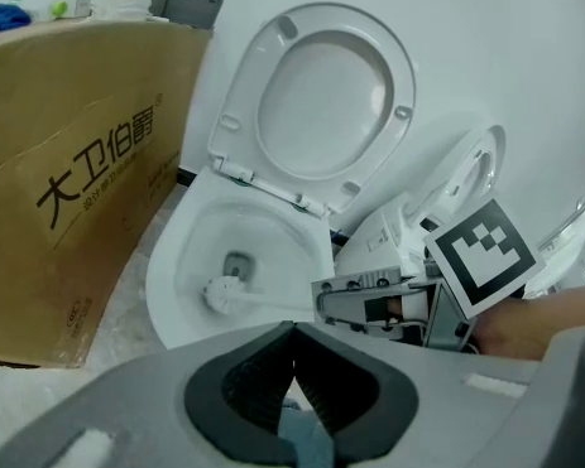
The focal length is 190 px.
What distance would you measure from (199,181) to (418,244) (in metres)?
0.791

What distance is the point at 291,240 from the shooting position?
0.506 metres

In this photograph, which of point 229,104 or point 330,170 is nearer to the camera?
point 229,104

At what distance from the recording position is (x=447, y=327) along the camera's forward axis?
0.335 ft

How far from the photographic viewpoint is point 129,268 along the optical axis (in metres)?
0.518

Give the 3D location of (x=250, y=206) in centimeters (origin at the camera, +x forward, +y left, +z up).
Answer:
(44.9, 10.0, 6.7)

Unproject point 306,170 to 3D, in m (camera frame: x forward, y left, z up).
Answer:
(0.416, -0.031, 0.143)

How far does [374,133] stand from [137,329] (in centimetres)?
81.4

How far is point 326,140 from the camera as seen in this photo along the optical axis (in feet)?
1.221

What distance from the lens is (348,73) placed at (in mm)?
281

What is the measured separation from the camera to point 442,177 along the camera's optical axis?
1.815 ft

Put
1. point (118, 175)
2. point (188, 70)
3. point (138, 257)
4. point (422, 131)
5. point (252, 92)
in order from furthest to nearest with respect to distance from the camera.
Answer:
point (422, 131) > point (138, 257) > point (188, 70) > point (118, 175) > point (252, 92)

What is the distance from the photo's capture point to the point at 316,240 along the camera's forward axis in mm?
461

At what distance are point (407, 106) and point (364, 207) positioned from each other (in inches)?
24.54

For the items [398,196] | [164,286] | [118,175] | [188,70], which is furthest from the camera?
[398,196]

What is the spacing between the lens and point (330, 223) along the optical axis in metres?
1.009

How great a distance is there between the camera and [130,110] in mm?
274

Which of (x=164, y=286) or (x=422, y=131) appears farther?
(x=422, y=131)

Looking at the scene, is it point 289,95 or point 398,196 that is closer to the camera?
point 289,95

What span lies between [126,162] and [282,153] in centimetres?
36.2

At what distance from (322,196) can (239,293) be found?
292 millimetres

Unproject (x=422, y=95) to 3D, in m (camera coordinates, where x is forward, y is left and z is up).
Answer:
(0.509, -0.461, 0.492)

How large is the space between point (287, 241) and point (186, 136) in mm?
579
